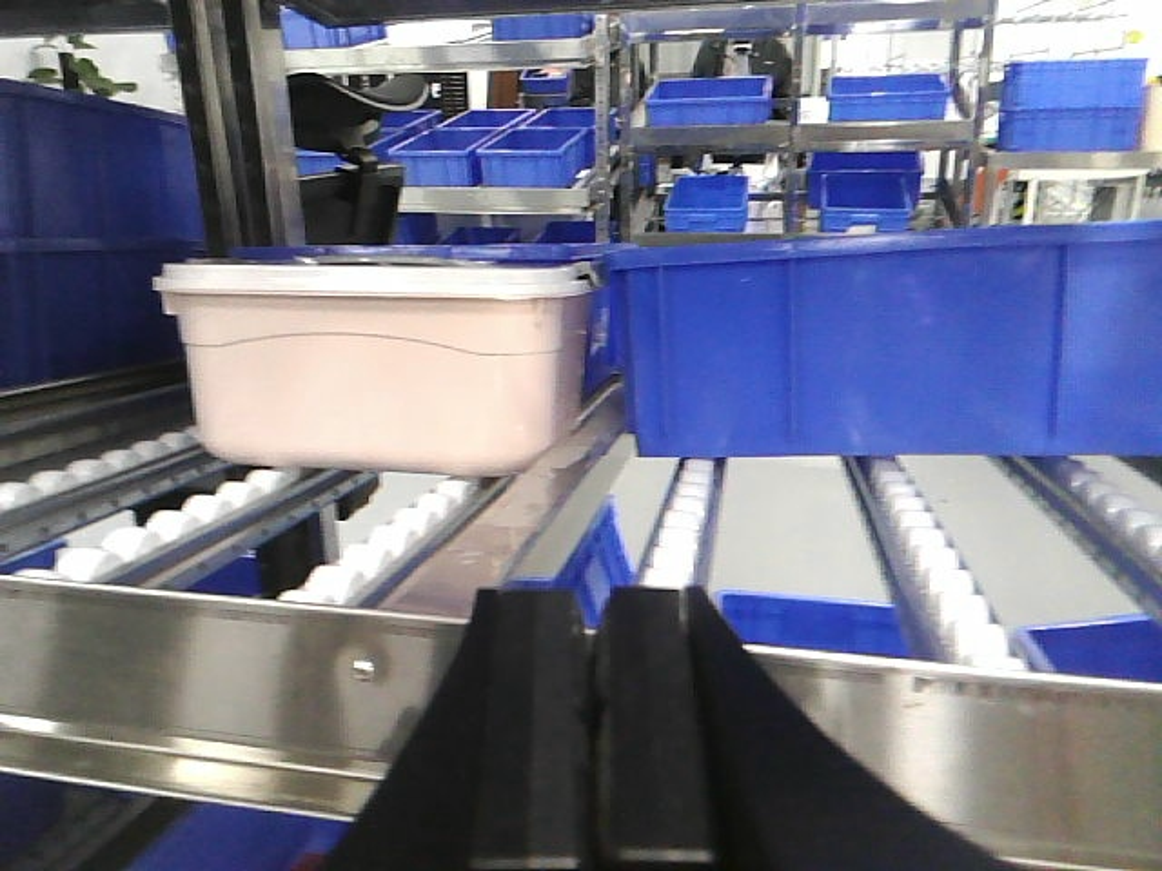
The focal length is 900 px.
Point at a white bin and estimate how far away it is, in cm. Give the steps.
Position in the image: (384, 363)
Endpoints: (187, 367), (581, 371)
Apparent size = sqrt((581 - 187)**2 + (371 - 367)**2) = 394 px
Real size ~ 29.5 cm
Depth = focal length * real size / apparent size = 900 * 29.5 / 394 = 67.4 cm
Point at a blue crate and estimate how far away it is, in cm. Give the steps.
Position in the image: (890, 334)
Endpoints: (883, 237), (887, 455)
Apparent size = sqrt((887 - 883)**2 + (455 - 237)**2) = 218 px
Real size ~ 16.8 cm
Depth = focal length * real size / apparent size = 900 * 16.8 / 218 = 69.4 cm
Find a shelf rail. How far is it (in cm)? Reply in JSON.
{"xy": [220, 681], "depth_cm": 39.7}
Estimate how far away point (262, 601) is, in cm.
38.0
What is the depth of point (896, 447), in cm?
69.2
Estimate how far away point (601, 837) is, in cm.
7.6
